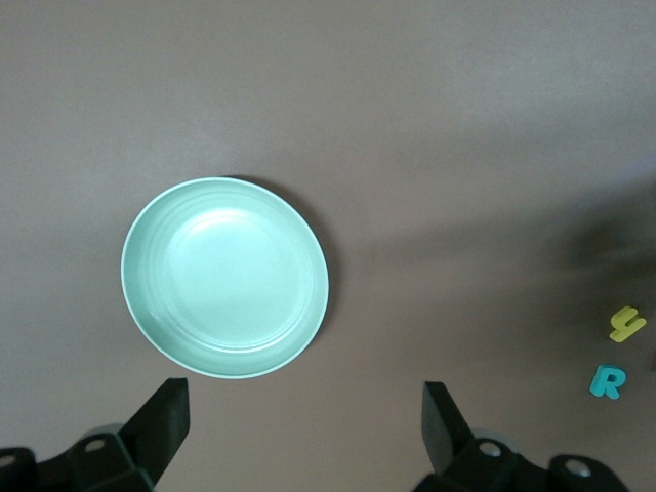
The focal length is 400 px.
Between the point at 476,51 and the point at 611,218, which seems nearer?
the point at 476,51

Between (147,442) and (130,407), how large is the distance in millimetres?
387

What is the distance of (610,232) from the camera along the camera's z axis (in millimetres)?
374

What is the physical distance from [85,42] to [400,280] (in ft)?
1.194

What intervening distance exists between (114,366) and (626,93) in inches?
22.40

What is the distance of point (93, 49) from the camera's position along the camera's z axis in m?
0.355

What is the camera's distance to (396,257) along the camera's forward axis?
0.389 m

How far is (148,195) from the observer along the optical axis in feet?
1.263

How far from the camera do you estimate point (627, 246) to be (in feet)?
1.235

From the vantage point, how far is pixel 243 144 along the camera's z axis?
14.54 inches

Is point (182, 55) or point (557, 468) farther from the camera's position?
point (182, 55)

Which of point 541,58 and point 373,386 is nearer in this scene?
point 541,58

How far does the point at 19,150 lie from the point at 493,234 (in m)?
0.463

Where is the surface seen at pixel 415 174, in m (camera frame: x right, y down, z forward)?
(0.078, -0.070, 0.369)

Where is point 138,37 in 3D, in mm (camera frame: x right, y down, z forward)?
(-172, -190, 351)

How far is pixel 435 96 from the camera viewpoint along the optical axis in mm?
352

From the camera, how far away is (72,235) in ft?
1.306

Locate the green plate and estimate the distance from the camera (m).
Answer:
(226, 278), 0.397 m
